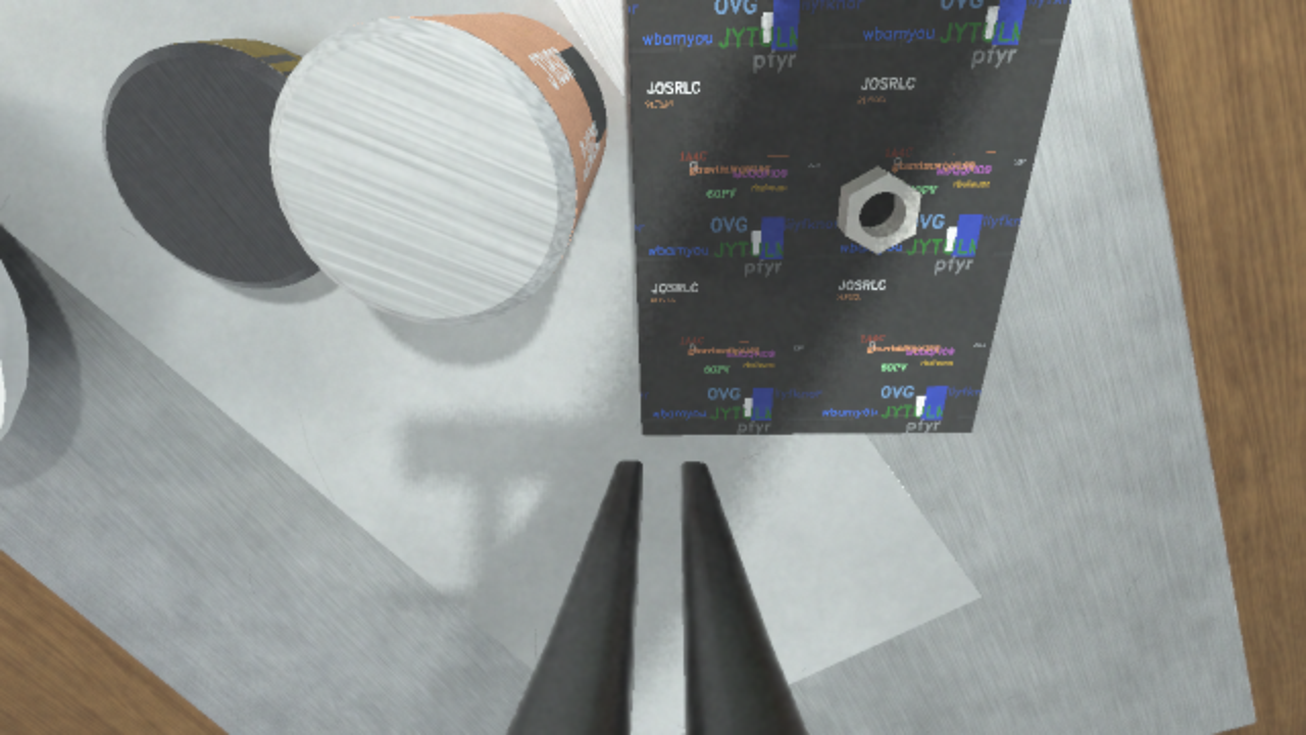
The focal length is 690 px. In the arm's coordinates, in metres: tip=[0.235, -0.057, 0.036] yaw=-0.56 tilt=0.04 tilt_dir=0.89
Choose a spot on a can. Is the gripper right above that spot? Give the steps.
Can: pixel (439, 160)
Going straight down, the gripper lands at: (663, 271)
Offset right in the image ~ -0.052 m
Offset up in the image ~ 0.063 m
Image right, in the arm's axes = (cos(yaw), sin(yaw)) = (cos(-0.56), sin(-0.56)) = (0.847, -0.531)
Image up, in the arm's axes = (-sin(yaw), cos(yaw)) = (0.531, 0.847)
Move = offset right * image right + offset up * image up = -0.052 * (0.847, -0.531) + 0.063 * (0.531, 0.847) = (-0.011, 0.081) m
New position = tip + move = (0.235, -0.057) + (-0.011, 0.081) = (0.224, 0.024) m
Distance to move = sqrt((-0.011)**2 + 0.081**2) = 0.082 m
Lined up (within 0.02 m)? 0.082 >= 0.02, so no
